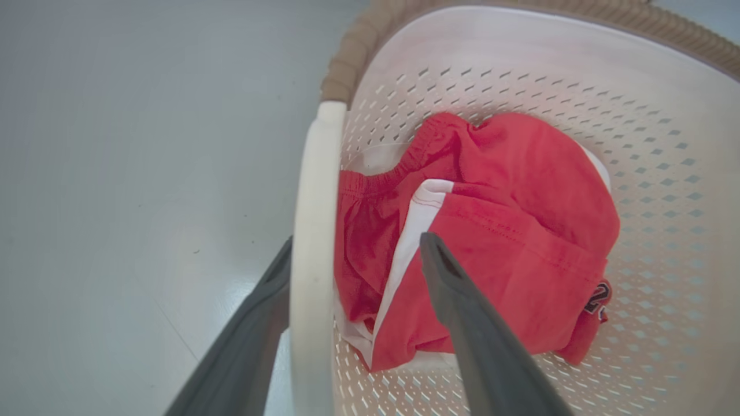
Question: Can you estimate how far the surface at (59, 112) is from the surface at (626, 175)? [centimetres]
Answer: Taking depth into account, the surface at (626, 175) and the surface at (59, 112) are 45.4 centimetres apart.

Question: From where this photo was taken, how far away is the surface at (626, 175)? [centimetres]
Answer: The surface at (626, 175) is at a depth of 21.4 centimetres.

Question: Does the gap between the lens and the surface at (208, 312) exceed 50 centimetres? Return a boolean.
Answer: False

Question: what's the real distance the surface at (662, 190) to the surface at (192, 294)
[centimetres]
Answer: Going straight from the surface at (662, 190) to the surface at (192, 294) covers 36.8 centimetres.

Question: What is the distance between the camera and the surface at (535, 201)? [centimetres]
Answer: The depth of the surface at (535, 201) is 19.2 centimetres.

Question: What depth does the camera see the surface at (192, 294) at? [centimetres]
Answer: From where the picture was taken, the surface at (192, 294) is about 22.2 centimetres away.

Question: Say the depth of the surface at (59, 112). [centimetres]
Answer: Along the camera's viewing axis, the surface at (59, 112) is 21.2 centimetres out.

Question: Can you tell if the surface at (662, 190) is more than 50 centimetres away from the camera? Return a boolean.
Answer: False

